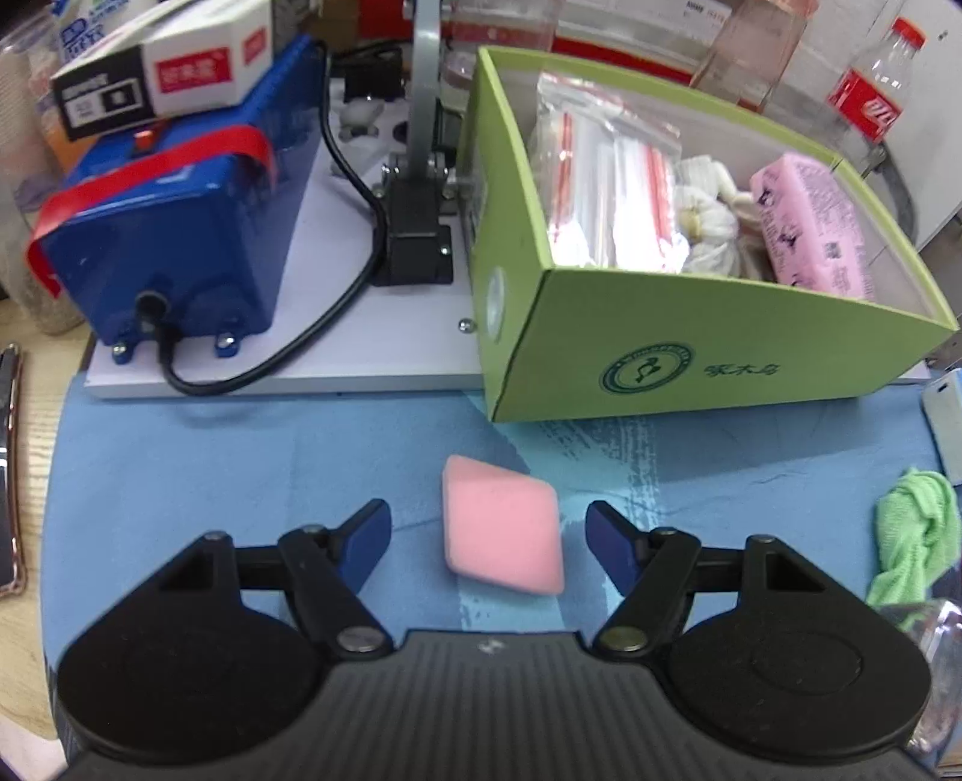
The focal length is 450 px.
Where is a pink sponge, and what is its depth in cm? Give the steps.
Position in the image: (502, 531)
Edges: (503, 468), (503, 587)
Size in pixels = 587 - 468 = 119 px
Real size: about 4.4 cm
Distance from the camera = focal length * real size / size in pixels = 450 * 4.4 / 119 = 16.6 cm
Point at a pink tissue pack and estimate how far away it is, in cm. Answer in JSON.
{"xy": [811, 221], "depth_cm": 16.9}
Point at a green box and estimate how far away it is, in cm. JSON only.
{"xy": [691, 360], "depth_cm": 15.0}
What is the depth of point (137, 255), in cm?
12.1
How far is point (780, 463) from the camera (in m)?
0.21
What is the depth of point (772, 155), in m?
0.23
